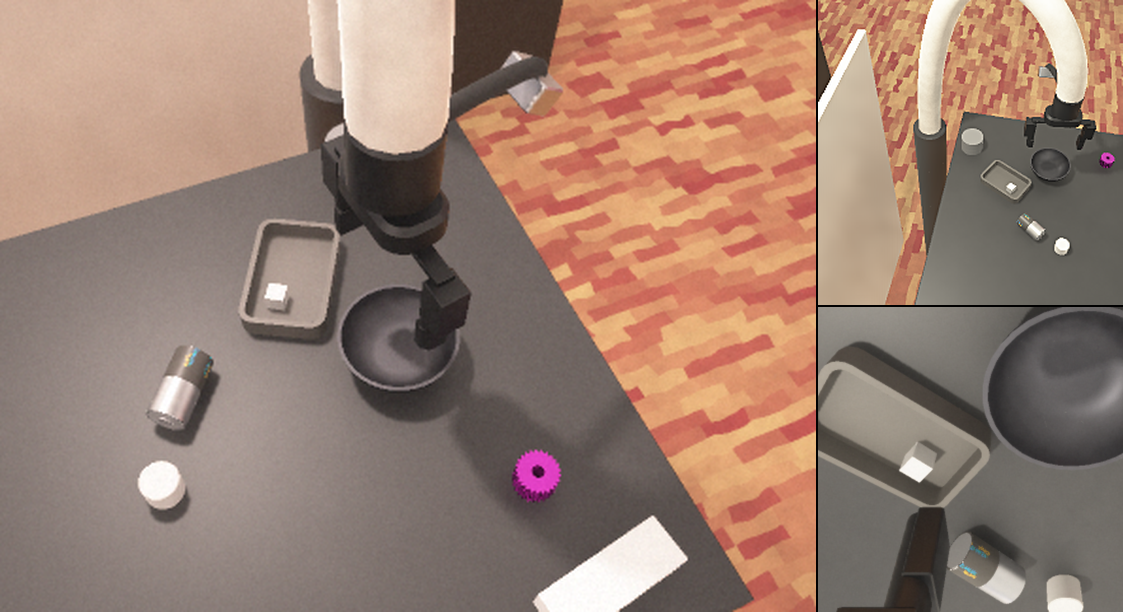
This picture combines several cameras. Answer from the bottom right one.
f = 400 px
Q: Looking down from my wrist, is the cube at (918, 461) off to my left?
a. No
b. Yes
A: b
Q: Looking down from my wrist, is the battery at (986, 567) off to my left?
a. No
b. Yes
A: b
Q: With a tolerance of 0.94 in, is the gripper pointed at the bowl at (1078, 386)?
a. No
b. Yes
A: b
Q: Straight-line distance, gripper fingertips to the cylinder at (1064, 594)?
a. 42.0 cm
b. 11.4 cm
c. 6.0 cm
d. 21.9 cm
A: d
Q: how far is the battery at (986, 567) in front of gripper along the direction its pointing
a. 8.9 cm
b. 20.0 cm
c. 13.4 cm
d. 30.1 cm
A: a
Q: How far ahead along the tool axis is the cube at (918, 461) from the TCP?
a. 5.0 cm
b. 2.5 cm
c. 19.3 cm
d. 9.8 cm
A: d
